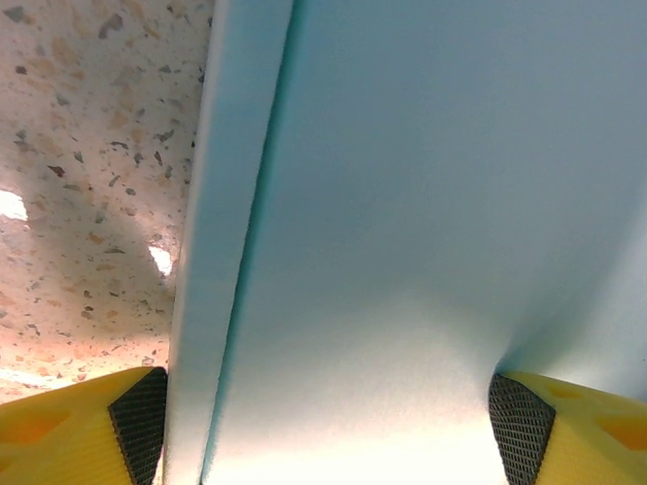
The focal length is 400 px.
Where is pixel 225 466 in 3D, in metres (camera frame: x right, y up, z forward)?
(-0.022, -0.049, 0.088)

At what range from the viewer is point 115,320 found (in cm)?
9.8

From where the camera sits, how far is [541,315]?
0.290 feet

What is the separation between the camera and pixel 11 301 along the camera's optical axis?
0.09 metres

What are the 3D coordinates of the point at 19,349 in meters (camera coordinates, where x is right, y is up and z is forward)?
(-0.072, -0.025, 0.094)

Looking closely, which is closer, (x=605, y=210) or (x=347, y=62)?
(x=347, y=62)

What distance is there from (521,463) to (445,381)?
2.1 cm

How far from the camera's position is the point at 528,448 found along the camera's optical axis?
77 millimetres

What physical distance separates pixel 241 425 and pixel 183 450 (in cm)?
1.3

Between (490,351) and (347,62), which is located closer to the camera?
(347,62)

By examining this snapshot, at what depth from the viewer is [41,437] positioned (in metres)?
0.06

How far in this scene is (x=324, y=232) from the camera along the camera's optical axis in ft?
0.23

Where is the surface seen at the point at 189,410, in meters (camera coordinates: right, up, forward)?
(-0.026, -0.032, 0.077)

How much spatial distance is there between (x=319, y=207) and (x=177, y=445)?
0.06 m

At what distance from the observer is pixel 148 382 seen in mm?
83

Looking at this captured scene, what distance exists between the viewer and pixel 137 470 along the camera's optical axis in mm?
79

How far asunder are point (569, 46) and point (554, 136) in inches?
0.58

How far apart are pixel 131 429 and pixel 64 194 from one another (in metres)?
0.05

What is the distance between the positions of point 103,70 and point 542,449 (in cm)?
10.5

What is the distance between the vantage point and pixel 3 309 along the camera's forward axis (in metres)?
0.09
